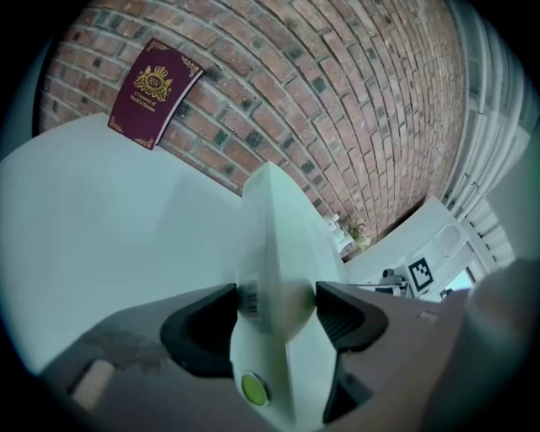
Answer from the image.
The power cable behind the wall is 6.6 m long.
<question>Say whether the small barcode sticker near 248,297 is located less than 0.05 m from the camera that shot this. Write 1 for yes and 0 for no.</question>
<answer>0</answer>
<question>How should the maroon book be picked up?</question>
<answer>Gently, by its closed edges</answer>
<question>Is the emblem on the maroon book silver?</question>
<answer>No, the emblem on the maroon book is gold.</answer>
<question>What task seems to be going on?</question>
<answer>Gripping and moving a pale object</answer>
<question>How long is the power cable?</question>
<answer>The power cable is 6.6 m long.</answer>
